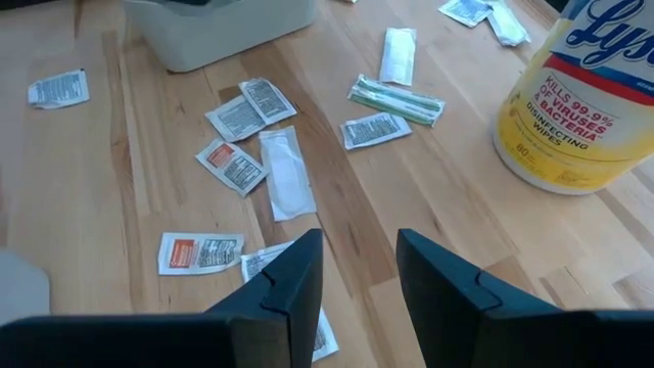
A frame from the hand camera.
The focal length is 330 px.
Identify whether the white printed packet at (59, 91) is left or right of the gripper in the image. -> Left for the white printed packet at (59, 91).
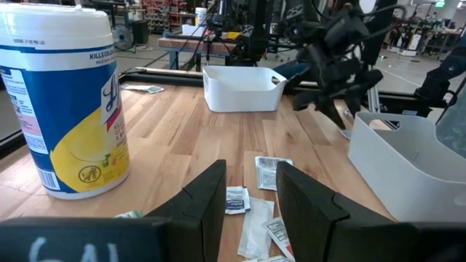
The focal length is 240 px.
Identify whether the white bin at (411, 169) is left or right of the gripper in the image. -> Right for the white bin at (411, 169).
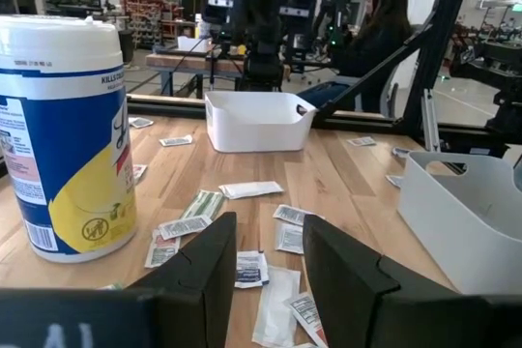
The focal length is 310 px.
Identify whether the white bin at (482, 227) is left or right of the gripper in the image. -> Right for the white bin at (482, 227).
